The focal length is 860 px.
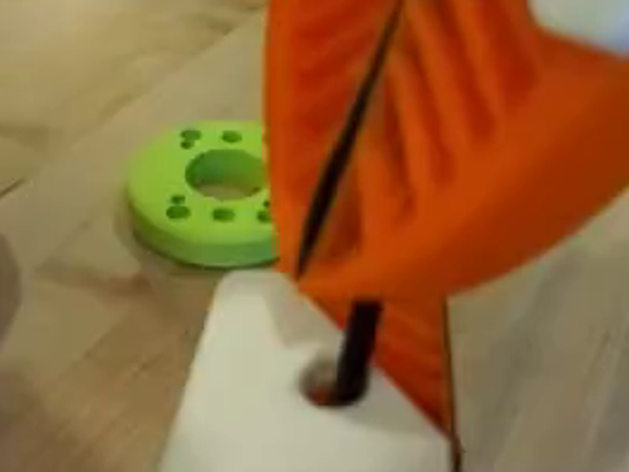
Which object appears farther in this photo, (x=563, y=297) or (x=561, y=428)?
(x=563, y=297)

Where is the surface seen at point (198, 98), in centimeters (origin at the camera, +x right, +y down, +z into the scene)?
(-6.3, -7.6, 48.7)

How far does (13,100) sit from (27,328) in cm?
16.0

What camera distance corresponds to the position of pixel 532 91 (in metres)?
0.095

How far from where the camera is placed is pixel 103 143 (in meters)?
0.452

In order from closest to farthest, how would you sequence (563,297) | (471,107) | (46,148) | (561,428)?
(471,107) → (561,428) → (563,297) → (46,148)

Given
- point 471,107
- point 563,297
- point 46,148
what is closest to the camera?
point 471,107

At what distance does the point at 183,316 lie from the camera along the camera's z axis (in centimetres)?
36.9

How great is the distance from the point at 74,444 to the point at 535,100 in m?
0.267

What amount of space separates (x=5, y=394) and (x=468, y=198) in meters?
0.273

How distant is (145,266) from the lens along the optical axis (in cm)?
39.0

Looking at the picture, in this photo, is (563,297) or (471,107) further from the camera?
(563,297)

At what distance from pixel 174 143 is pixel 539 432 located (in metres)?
0.214

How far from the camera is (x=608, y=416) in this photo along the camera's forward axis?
343 mm

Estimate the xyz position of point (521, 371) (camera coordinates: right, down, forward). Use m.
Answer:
(0.087, 0.057, 0.358)

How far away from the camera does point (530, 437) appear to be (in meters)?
0.333

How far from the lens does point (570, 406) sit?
1.132 ft

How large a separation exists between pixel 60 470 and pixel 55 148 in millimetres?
184

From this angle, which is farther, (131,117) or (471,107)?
(131,117)

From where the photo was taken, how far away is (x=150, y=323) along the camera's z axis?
0.366 metres

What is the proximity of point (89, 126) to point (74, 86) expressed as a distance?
3.9 centimetres

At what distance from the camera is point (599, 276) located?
15.86 inches

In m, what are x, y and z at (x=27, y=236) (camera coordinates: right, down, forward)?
(-0.122, -0.001, 0.399)
